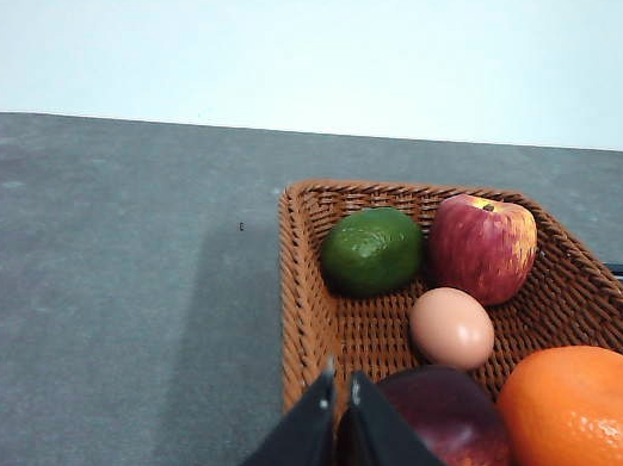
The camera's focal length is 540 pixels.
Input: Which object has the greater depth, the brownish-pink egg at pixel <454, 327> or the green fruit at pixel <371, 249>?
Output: the green fruit
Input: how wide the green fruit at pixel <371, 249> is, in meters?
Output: 0.071m
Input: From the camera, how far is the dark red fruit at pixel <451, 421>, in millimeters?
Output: 203mm
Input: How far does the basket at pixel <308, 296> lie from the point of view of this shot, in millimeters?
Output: 286mm
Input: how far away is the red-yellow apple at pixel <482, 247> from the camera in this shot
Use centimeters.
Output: 34.1cm
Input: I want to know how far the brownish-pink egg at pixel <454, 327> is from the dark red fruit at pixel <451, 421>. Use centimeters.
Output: 9.7cm
